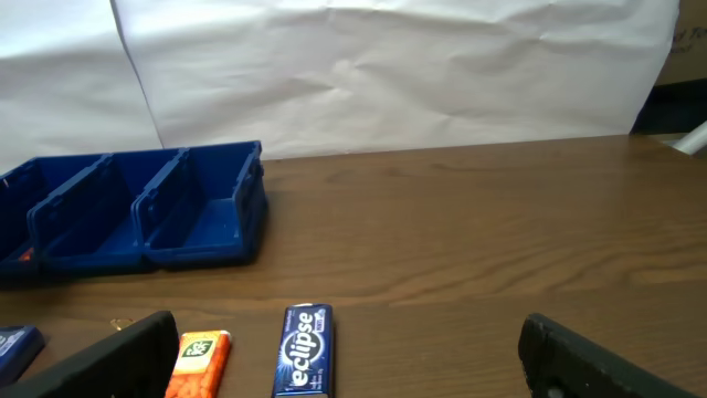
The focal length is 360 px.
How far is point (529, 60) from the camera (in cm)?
54.9
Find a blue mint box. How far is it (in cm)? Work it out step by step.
Location: (305, 353)
Endpoints: (278, 351), (333, 351)
Apparent span = 333 - 278 = 55 px
Real span ~ 3.9 cm
Distance = focal length * real span / apparent span = 360 * 3.9 / 55 = 25.5 cm
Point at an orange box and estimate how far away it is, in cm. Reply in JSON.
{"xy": [204, 346], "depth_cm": 27.6}
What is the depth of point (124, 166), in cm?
46.5
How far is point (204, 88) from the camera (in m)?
0.54
